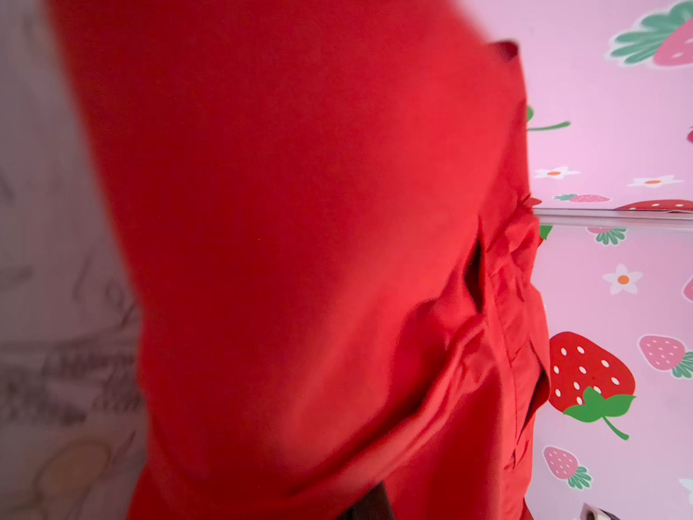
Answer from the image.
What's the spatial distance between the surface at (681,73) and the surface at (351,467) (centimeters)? 35.1 cm
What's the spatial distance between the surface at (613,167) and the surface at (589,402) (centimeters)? 49.9 cm
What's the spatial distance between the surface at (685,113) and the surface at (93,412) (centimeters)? 45.5 cm
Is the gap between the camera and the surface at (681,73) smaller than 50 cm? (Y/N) Y
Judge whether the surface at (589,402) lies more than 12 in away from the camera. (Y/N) Y
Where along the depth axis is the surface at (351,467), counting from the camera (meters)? 0.071 m
